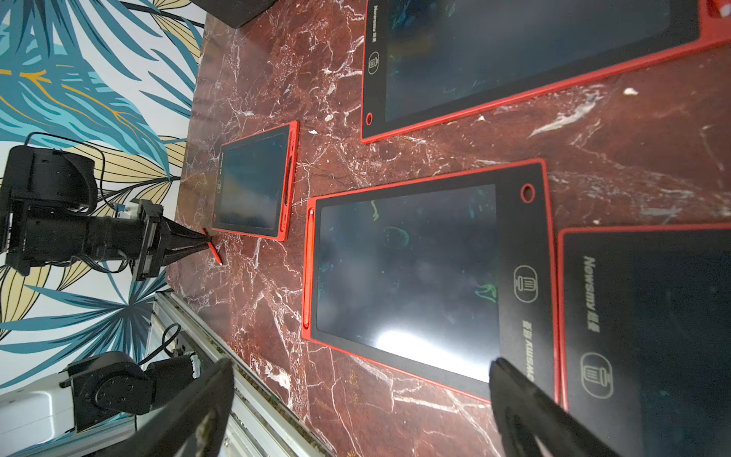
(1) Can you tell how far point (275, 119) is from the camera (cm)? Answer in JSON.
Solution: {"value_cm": 36.3}
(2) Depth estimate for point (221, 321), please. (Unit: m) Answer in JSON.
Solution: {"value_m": 0.409}
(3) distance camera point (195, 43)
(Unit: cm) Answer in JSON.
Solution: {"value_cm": 64.5}
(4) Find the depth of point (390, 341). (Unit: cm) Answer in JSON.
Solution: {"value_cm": 21.1}
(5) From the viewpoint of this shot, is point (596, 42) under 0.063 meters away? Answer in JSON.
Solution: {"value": false}
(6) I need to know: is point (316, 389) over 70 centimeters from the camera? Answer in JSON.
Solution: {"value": false}
